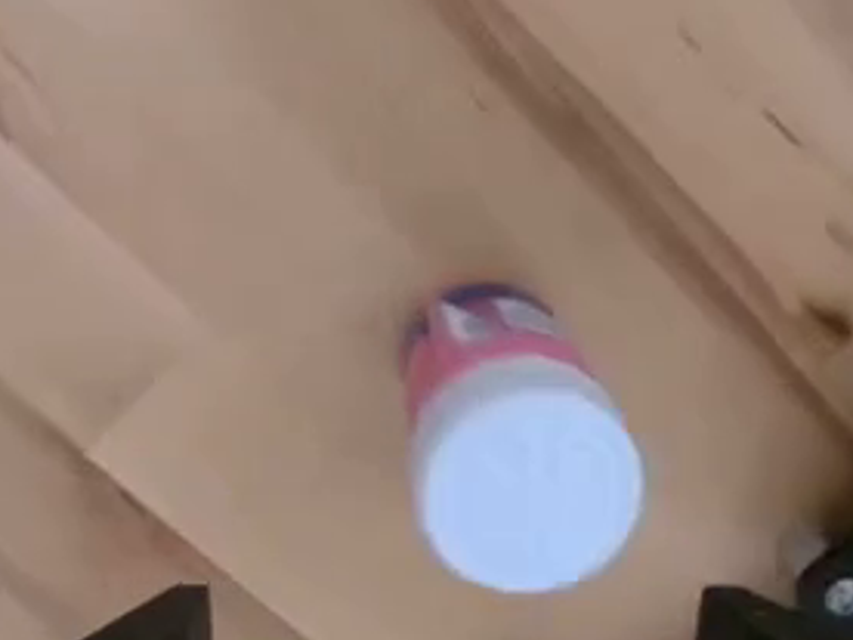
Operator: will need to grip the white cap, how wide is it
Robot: Just about 0.037 meters.
